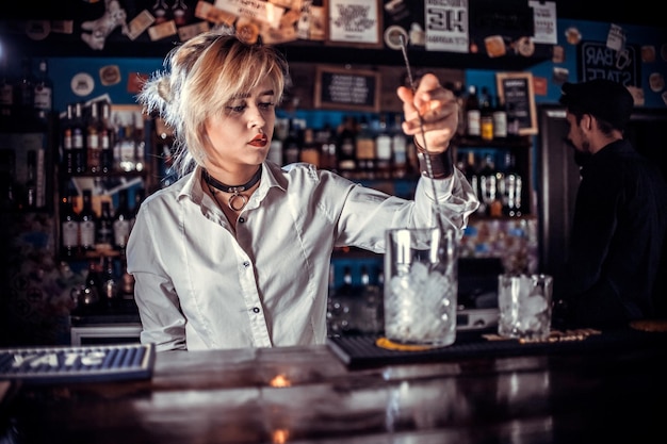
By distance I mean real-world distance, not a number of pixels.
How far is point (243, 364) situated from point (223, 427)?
0.31 m

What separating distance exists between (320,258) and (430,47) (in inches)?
107

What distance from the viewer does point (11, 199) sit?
12.9 feet

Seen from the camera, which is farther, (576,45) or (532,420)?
(576,45)

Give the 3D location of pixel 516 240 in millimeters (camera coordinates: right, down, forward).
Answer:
(1391, 138, 4613)

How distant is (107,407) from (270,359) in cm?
31

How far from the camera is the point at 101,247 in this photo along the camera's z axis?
3.77m

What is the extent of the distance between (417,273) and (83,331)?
2.95 meters

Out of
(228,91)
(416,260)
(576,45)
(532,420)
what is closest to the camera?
(532,420)

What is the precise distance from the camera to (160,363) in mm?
1007

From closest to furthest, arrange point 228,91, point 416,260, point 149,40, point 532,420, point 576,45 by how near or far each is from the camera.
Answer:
point 532,420 → point 416,260 → point 228,91 → point 149,40 → point 576,45

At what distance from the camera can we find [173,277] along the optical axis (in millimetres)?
1561

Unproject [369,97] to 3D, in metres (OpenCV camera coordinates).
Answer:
(0.25, -0.87, 4.23)

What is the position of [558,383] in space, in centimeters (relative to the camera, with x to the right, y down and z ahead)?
(32, 23, 87)

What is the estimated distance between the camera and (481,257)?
14.5 ft

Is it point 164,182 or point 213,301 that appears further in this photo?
point 164,182

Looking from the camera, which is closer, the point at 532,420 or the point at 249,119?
the point at 532,420

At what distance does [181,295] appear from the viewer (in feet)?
5.10

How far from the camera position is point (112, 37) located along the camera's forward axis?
362cm

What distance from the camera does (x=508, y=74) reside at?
4.47 meters

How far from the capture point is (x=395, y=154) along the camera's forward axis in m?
4.11

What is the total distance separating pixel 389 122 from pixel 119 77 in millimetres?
1856

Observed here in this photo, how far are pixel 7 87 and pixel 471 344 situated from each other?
3.82 metres
